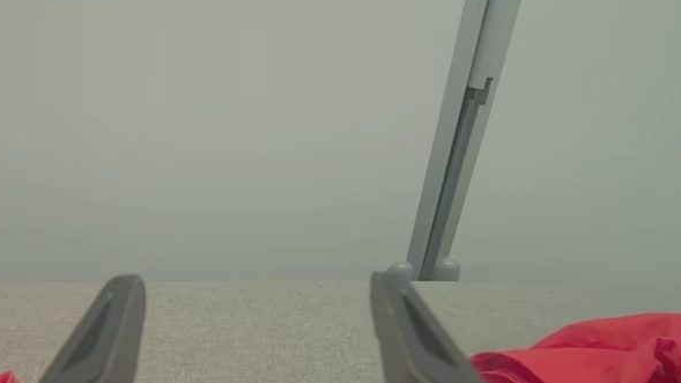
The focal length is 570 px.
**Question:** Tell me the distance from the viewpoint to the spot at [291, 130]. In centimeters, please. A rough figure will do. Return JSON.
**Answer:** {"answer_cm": 72}

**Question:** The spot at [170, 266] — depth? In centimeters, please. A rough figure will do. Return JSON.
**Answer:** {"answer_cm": 73}

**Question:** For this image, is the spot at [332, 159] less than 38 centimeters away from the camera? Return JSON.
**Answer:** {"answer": false}

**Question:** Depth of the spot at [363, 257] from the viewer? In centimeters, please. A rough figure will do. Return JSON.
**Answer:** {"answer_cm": 81}

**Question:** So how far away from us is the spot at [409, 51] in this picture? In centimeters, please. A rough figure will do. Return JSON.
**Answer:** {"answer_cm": 72}

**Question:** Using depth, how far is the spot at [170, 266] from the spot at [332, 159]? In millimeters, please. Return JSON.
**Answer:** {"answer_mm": 255}

